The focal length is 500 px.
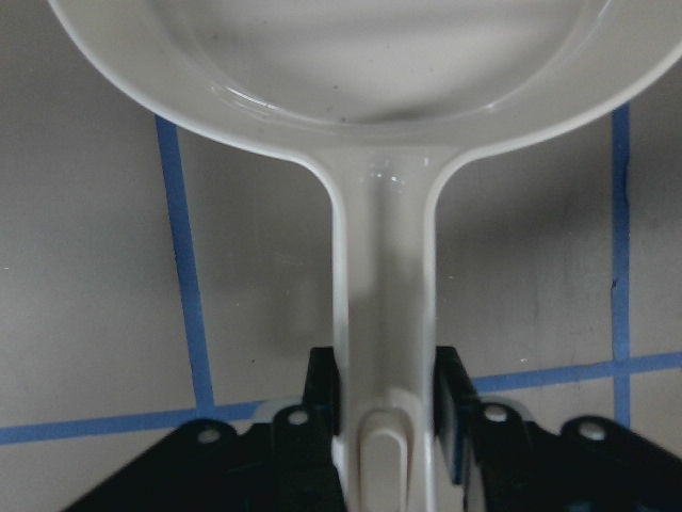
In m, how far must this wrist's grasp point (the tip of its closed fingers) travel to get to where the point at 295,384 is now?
0.127

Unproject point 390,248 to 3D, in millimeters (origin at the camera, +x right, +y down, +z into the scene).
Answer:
(12, -2, 152)

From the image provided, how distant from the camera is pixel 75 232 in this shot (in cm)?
25.5

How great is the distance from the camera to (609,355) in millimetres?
286

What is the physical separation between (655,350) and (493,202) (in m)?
0.132

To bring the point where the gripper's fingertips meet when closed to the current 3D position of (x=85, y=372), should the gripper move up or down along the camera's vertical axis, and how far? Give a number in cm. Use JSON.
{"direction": "down", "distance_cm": 2.4}

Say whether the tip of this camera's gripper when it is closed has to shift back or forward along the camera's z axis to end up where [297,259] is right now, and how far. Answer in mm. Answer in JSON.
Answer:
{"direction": "forward", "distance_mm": 106}

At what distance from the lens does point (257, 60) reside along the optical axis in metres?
0.195

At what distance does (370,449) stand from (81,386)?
19.2 cm

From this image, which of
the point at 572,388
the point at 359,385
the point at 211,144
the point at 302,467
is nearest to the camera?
the point at 302,467

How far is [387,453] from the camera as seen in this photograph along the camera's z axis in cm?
14.7

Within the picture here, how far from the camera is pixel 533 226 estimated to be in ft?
0.892

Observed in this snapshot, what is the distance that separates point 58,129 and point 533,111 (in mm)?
222

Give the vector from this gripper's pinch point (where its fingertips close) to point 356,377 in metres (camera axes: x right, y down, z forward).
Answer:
(-0.009, -0.002, -0.010)

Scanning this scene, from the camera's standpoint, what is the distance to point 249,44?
19.4cm

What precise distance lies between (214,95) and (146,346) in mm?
147

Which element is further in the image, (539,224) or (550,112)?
(539,224)

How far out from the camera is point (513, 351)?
11.09 inches

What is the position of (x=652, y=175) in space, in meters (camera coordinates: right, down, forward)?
(0.166, -0.044, 0.273)

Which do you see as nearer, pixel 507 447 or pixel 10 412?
pixel 507 447

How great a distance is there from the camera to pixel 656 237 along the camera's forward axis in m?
0.278

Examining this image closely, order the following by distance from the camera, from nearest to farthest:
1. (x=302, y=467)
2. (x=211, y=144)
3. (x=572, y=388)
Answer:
(x=302, y=467) < (x=211, y=144) < (x=572, y=388)

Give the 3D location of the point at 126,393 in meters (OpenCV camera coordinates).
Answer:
(-0.121, 0.075, 0.269)

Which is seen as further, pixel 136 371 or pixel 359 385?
pixel 136 371

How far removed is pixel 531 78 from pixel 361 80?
66 millimetres

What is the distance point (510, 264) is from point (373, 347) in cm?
15.0

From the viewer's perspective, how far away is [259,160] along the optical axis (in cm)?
25.7
